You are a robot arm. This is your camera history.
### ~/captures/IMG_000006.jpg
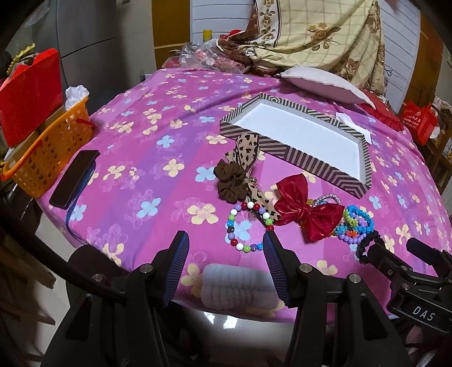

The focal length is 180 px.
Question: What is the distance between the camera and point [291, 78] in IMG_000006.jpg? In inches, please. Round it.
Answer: Roughly 21 inches from the viewpoint.

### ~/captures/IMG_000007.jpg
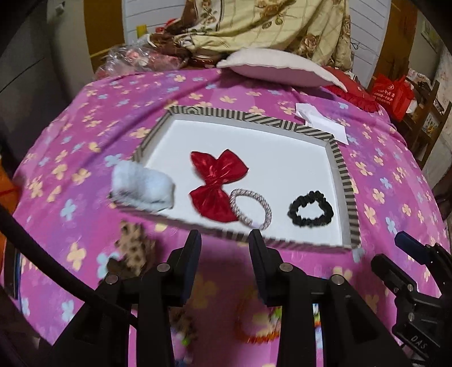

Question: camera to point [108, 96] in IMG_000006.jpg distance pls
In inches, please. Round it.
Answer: Depth: 40 inches.

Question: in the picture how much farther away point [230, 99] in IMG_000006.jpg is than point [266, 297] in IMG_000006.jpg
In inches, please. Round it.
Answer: It's 14 inches farther away.

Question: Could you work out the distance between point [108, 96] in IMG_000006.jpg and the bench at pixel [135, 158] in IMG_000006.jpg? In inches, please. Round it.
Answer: Around 46 inches.

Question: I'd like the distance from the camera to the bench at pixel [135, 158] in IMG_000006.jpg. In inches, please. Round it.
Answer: Approximately 13 inches.

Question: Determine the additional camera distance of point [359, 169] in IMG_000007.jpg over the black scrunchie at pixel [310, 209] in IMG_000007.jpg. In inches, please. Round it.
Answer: I'd say 3 inches.

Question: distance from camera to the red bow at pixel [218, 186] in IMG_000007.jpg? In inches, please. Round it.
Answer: About 9 inches.

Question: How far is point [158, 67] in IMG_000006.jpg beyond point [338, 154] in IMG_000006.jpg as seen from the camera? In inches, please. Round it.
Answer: Estimated 33 inches.

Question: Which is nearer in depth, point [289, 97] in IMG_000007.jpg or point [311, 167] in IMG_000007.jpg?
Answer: The closer one is point [311, 167] in IMG_000007.jpg.

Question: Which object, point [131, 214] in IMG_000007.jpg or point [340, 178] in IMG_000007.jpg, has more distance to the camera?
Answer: Point [340, 178] in IMG_000007.jpg is further.

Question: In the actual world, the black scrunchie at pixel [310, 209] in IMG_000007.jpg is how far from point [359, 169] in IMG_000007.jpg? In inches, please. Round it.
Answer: Around 8 inches.

